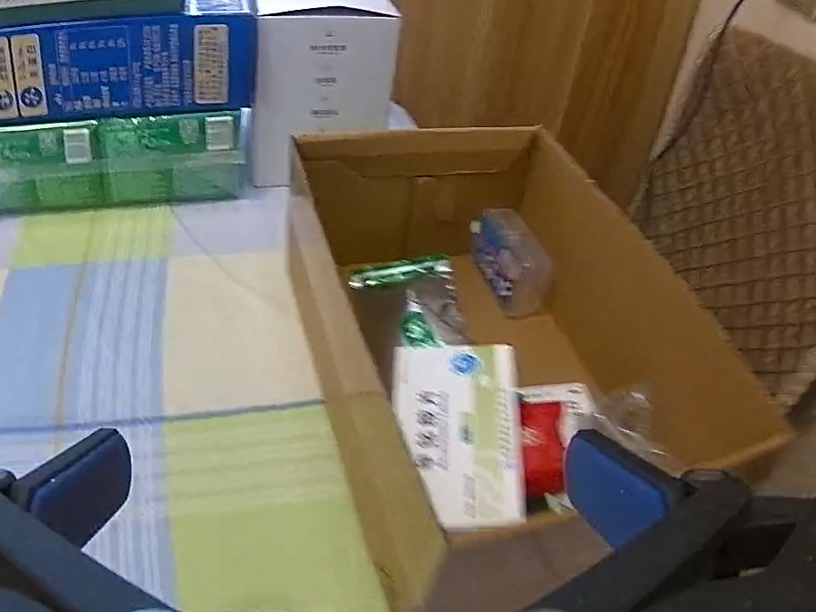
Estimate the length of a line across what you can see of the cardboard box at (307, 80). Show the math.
True span ≈ 12.8 cm
Endpoints: (257, 81), (392, 80)
Apparent span = sqrt((392 - 257)^2 + (81 - 80)^2) = 135 px
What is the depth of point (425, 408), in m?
0.378
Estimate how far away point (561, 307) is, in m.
0.534
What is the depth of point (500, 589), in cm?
29.5
